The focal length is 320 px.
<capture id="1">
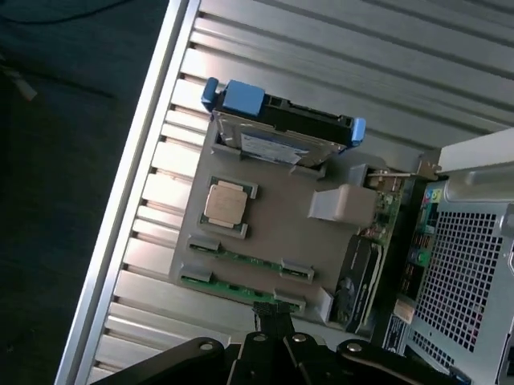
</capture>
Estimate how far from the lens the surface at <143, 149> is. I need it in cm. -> Around 38.0 centimetres.
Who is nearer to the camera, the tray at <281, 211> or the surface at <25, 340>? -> The tray at <281, 211>.
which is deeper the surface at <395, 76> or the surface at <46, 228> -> The surface at <46, 228>.
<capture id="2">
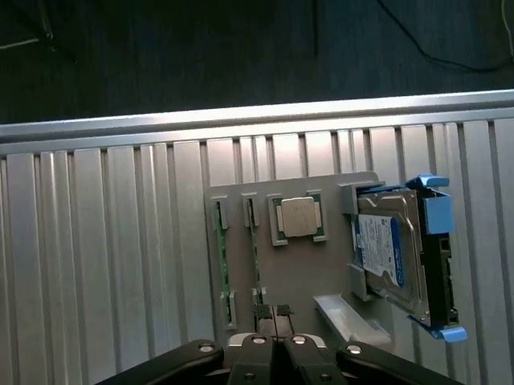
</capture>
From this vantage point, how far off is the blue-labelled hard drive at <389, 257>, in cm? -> Around 27.6 centimetres.
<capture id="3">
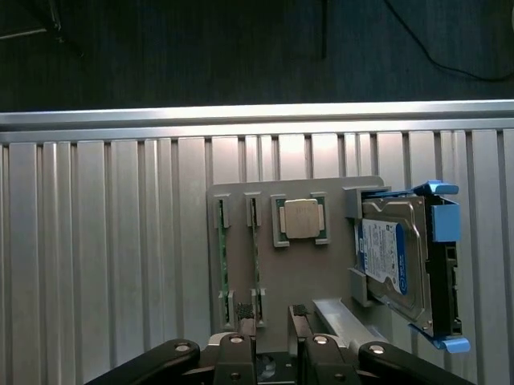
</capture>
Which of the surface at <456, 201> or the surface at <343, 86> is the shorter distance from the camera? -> The surface at <456, 201>.
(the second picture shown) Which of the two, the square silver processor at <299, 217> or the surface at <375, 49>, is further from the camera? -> The surface at <375, 49>.
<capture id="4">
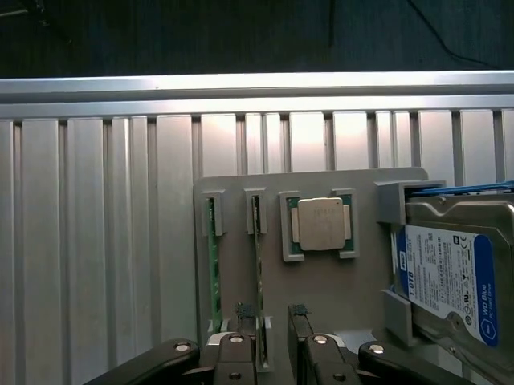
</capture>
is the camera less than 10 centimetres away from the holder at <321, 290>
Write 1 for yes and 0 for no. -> 0
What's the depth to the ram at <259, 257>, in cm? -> Around 25.7 centimetres.
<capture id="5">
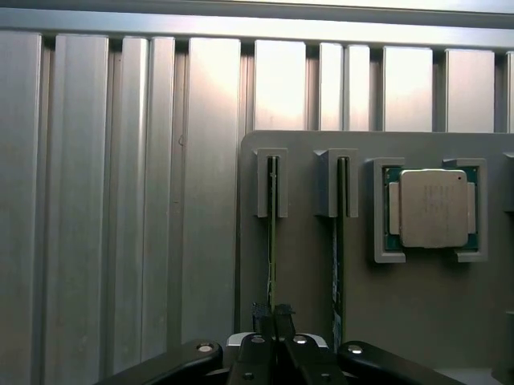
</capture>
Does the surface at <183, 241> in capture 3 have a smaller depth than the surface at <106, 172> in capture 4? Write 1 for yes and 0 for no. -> 0
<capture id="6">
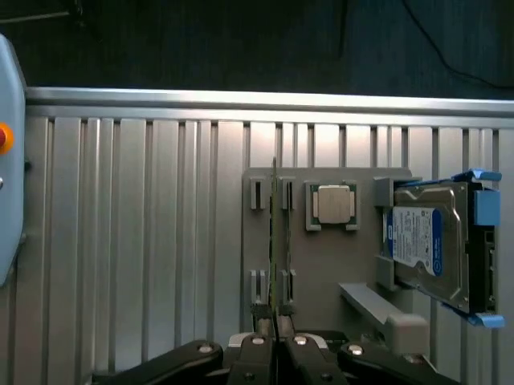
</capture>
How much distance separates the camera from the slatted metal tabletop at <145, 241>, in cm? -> Around 38.3 centimetres.
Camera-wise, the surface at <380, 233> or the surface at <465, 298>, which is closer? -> The surface at <465, 298>.
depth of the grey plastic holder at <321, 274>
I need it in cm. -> Around 38.2 centimetres.
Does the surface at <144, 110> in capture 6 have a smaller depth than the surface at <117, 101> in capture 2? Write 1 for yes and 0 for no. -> 1
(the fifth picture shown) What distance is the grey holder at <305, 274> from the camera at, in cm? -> Around 18.2 centimetres.
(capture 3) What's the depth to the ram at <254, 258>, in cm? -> Around 35.7 centimetres.
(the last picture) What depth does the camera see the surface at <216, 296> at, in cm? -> Around 38.2 centimetres.
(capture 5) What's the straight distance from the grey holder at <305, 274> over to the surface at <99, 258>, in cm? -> Around 12.2 centimetres.
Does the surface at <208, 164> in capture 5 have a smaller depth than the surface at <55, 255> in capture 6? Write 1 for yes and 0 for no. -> 1
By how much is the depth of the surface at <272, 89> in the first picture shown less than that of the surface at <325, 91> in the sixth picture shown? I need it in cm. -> 88.0 centimetres.
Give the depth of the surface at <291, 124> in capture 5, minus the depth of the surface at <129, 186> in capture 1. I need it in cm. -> -19.1 centimetres.
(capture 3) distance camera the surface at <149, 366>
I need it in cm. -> Around 8.8 centimetres.
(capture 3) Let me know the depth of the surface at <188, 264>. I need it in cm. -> Around 36.9 centimetres.
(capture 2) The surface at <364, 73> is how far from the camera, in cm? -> Around 127.6 centimetres.
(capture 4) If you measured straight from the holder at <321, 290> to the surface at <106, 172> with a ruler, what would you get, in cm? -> Around 21.7 centimetres.
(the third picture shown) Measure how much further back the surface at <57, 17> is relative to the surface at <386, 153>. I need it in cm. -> Around 73.1 centimetres.
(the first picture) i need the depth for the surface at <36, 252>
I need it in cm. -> Around 120.5 centimetres.
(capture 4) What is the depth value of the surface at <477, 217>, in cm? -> Around 16.9 centimetres.
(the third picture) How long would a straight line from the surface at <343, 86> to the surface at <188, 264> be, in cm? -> Around 111.9 centimetres.
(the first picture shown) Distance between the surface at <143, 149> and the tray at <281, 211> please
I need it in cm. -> Around 18.1 centimetres.
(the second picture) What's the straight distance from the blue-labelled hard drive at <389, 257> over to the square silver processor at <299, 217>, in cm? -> Around 11.2 centimetres.
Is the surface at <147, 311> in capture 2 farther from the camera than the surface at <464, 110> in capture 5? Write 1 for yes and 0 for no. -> 1
